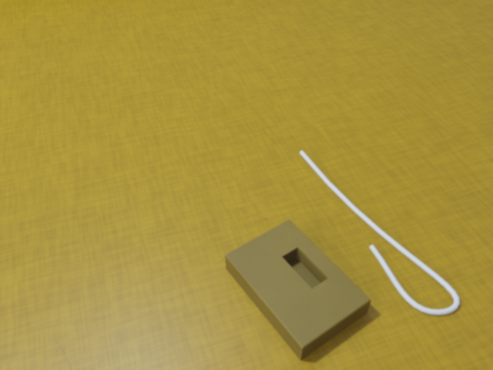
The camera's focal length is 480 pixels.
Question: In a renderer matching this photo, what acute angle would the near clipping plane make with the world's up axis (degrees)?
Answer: 45

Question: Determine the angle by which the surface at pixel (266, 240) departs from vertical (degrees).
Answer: 90

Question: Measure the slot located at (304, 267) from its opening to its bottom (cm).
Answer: 1

